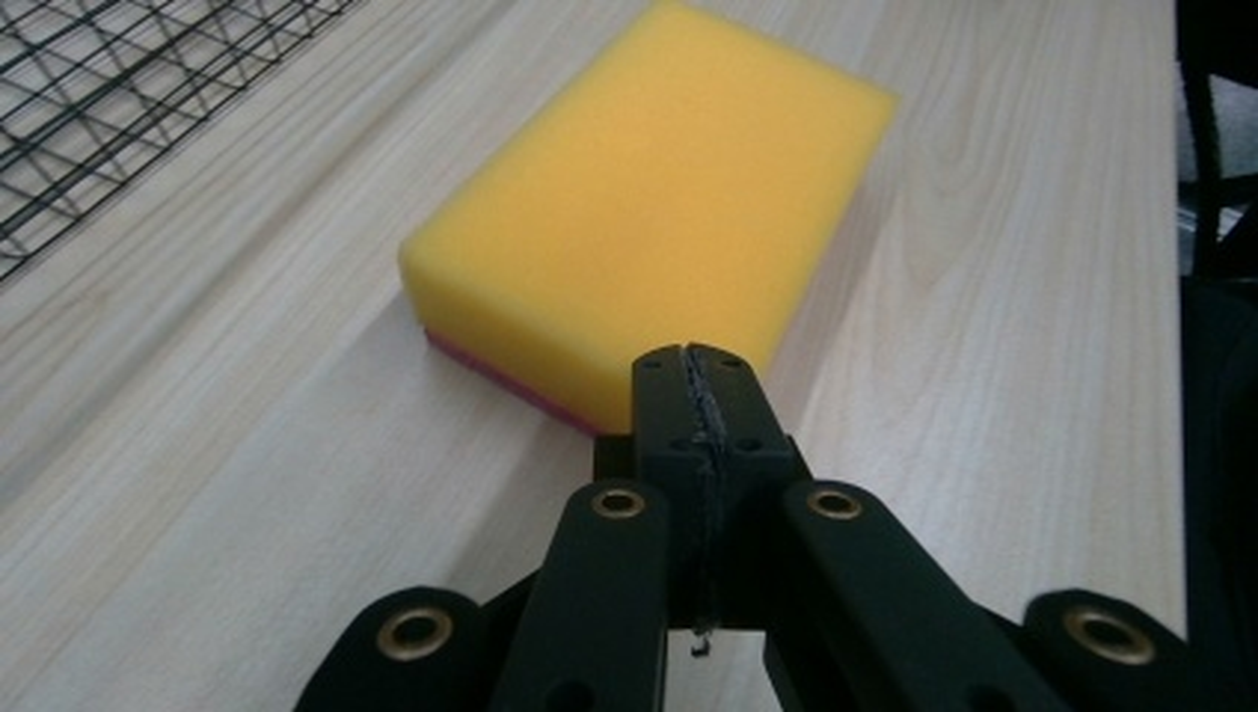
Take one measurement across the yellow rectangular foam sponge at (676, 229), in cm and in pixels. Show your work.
Real size ≈ 6.8 cm
Edge pixels: (508, 146), (803, 292)
Size in the image = √((803 - 508)² + (292 - 146)²) = 329 px
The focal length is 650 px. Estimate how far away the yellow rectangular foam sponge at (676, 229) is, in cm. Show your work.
Depth = focal length · real size / size in the image = 650 · 6.8 / 329 = 13.4 cm
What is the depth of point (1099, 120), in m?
0.213
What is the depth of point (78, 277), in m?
0.141
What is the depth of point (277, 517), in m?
0.123
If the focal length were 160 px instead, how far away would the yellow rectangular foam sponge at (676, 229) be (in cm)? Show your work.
Depth = focal length · real size / size in the image = 160 · 6.8 / 329 = 3.3 cm
